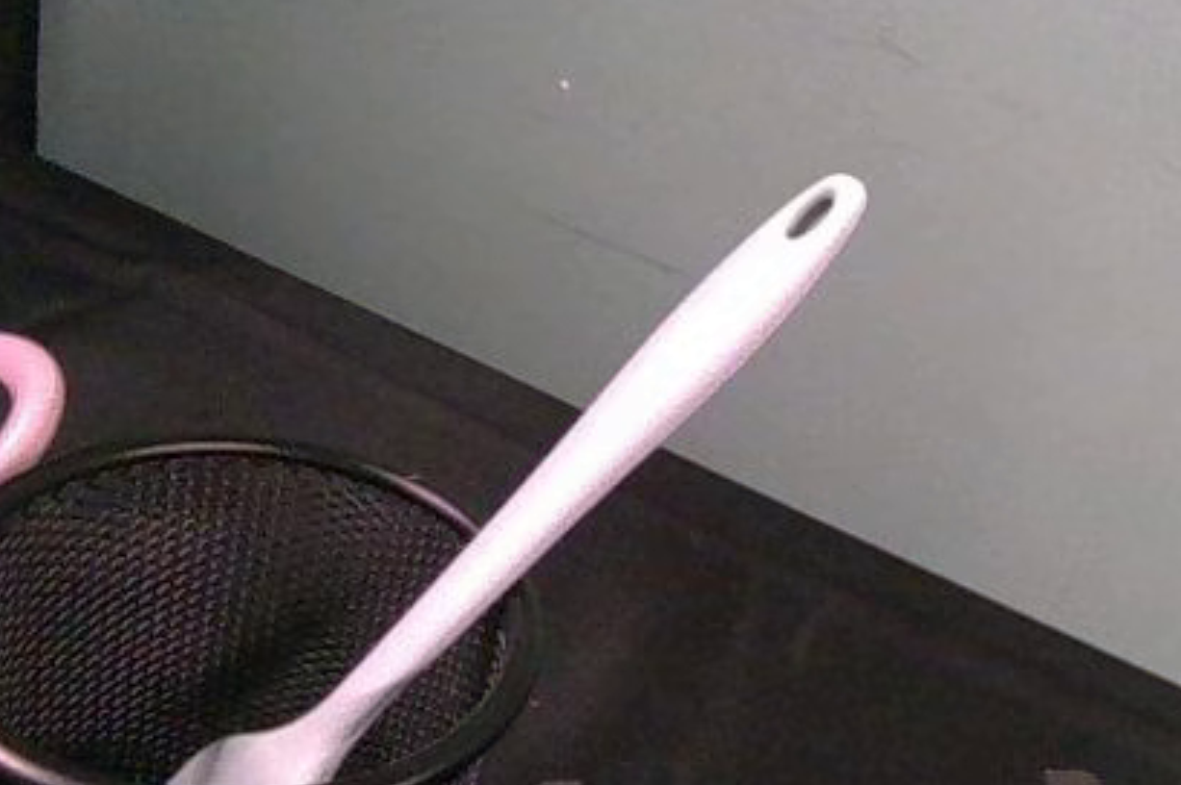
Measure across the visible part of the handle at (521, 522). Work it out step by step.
True size: about 13.5 cm
Opposite edges: (320, 724), (859, 185)
Size in the image = sqrt((859 - 320)^2 + (724 - 185)^2) = 762 px
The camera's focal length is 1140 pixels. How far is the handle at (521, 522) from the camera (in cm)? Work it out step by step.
Depth = focal length * true size / size in the image = 1140 * 13.5 / 762 = 20.2 cm
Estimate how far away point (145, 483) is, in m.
0.198
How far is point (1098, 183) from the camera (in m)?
0.654
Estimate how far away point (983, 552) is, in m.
0.763
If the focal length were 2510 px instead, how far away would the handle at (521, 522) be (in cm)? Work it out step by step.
Depth = focal length * true size / size in the image = 2510 * 13.5 / 762 = 44.5 cm
